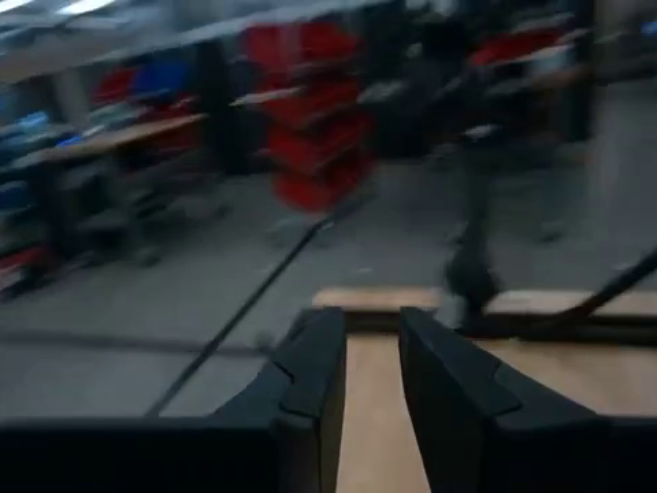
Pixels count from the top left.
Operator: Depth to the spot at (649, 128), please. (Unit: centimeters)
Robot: 464.8 cm
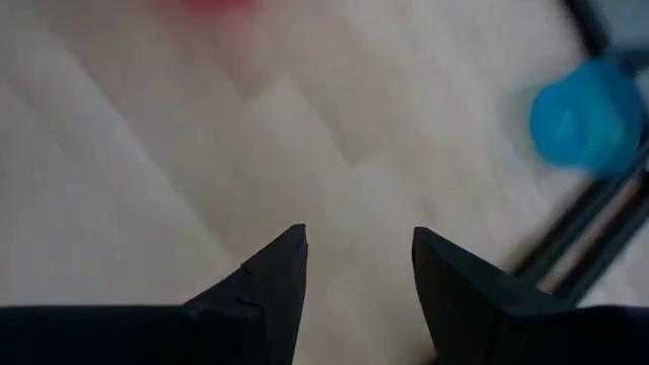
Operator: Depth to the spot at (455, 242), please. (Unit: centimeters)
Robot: 33.8 cm
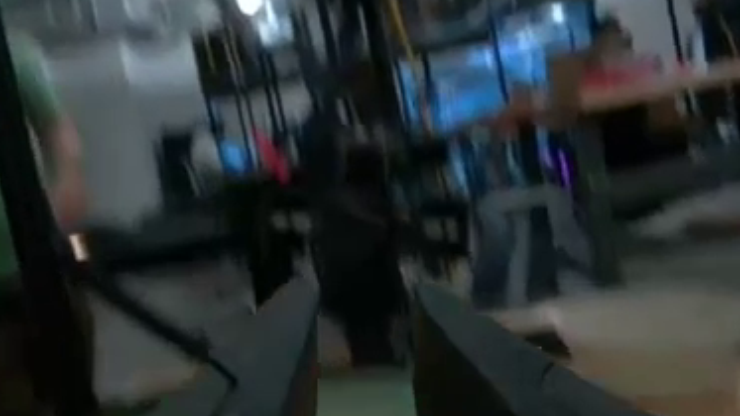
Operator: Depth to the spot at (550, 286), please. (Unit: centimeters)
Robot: 257.9 cm
